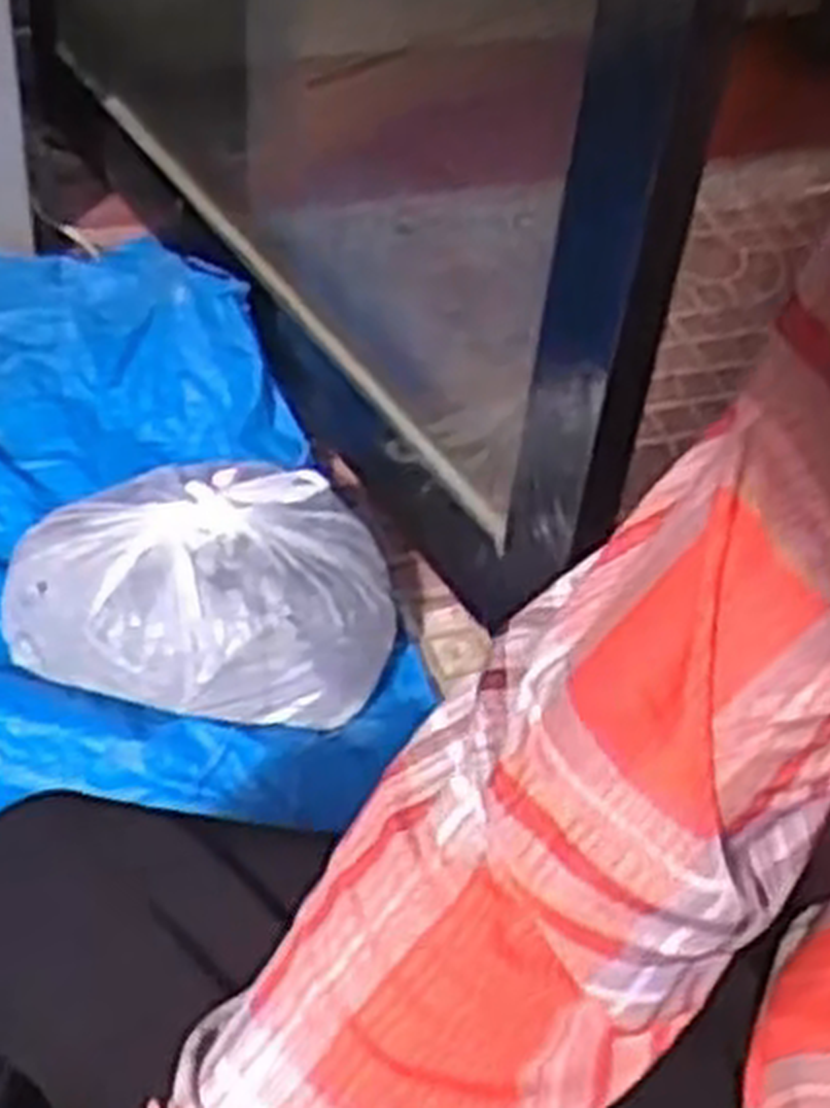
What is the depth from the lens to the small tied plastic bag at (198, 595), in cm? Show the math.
Edge pixels: (9, 560), (397, 613)
Real size across the view ≈ 28.3 cm
Size in the image = √((397 - 9)² + (613 - 560)²) = 392 px
Focal length ≈ 1460 px
Depth = focal length × real size / size in the image = 1460 × 28.3 / 392 = 105.4 cm
